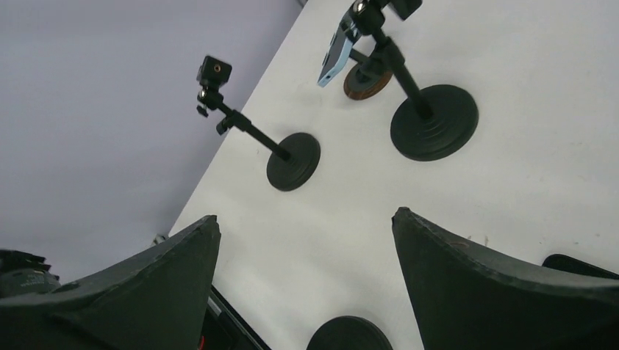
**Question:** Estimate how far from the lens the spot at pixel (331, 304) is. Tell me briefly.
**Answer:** Maybe 0.393 m.

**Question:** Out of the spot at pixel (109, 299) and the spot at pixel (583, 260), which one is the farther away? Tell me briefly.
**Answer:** The spot at pixel (583, 260), by depth.

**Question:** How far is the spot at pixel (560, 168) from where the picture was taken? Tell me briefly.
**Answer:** Estimated at 0.310 m.

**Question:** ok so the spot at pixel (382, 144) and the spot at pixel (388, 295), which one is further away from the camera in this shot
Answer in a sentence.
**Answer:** The spot at pixel (382, 144) is the more distant one.

